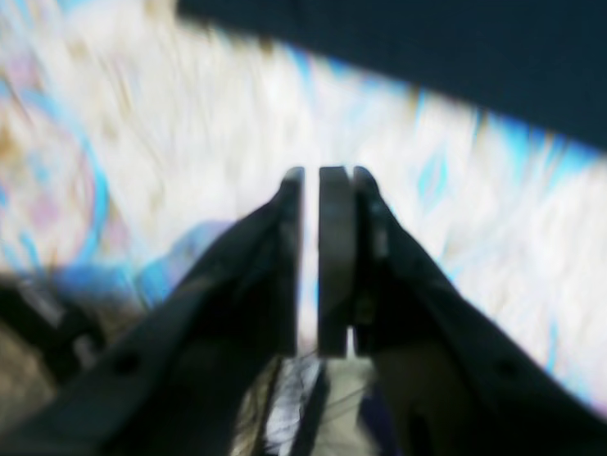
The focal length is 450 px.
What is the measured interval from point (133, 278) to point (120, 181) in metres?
0.04

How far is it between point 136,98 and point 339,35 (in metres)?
0.10

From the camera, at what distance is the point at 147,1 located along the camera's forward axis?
7.57 inches

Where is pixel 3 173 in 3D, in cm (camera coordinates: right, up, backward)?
(-12.2, 2.2, -18.7)

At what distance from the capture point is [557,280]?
246mm

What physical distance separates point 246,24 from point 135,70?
0.05 meters

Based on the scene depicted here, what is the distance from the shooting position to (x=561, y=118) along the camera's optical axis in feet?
0.79

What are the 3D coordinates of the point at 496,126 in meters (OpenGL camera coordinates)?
(0.103, 0.054, -0.232)

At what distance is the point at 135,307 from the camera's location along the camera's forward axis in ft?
0.65

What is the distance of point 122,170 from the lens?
19.4 centimetres

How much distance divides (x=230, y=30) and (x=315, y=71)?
42 mm

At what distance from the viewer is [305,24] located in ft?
0.68

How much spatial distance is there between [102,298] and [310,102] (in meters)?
0.13

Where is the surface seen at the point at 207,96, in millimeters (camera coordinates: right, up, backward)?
(-42, 58, -199)

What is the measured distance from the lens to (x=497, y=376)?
0.06 metres

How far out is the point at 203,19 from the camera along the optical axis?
0.20 metres

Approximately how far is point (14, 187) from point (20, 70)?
48 mm

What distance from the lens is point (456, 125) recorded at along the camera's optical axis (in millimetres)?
227
